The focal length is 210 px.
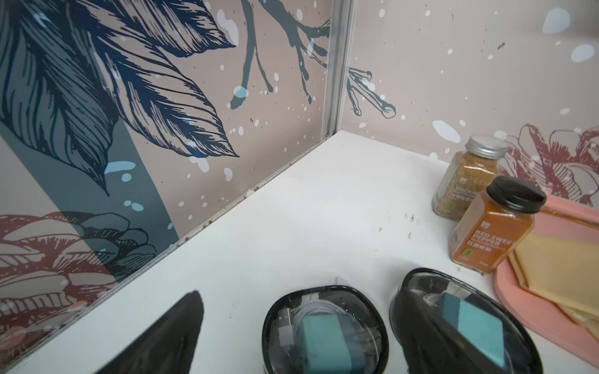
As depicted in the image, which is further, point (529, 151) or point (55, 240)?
point (529, 151)

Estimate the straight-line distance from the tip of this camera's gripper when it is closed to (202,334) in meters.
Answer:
0.164

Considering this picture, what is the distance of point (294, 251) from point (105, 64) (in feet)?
0.905

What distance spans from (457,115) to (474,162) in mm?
229

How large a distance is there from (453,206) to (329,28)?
0.425 metres

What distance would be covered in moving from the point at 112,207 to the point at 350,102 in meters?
0.532

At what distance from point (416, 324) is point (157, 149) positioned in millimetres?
310

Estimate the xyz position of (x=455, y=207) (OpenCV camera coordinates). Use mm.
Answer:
(229, 33, 305)

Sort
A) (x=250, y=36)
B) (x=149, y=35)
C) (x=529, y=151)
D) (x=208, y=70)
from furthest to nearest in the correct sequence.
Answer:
1. (x=529, y=151)
2. (x=250, y=36)
3. (x=208, y=70)
4. (x=149, y=35)

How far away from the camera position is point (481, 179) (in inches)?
10.79

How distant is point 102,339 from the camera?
19.7 cm

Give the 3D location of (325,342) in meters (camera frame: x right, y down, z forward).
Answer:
(0.022, 0.119, 0.168)

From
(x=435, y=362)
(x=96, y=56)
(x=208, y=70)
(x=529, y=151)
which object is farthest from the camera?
(x=529, y=151)

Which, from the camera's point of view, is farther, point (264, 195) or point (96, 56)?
point (264, 195)

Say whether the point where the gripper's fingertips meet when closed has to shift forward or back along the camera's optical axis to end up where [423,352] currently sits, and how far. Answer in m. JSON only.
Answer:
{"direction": "back", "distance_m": 0.020}

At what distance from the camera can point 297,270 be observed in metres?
0.254

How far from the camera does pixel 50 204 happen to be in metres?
0.208

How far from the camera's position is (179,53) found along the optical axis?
25.6cm

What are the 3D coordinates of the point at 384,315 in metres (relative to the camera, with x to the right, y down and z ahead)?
(0.090, 0.128, 0.217)

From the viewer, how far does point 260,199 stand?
0.352 meters

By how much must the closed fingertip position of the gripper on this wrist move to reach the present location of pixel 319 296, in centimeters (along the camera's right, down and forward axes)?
(2.0, 5.0, 10.4)

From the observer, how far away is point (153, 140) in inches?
10.40

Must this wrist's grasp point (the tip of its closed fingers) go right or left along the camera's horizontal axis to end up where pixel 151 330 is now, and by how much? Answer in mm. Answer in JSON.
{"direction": "left", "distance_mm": 48}

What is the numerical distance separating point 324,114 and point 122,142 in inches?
18.00

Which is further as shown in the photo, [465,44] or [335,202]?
[465,44]

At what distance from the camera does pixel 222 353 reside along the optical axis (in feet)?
0.623

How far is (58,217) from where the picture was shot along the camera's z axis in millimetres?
216
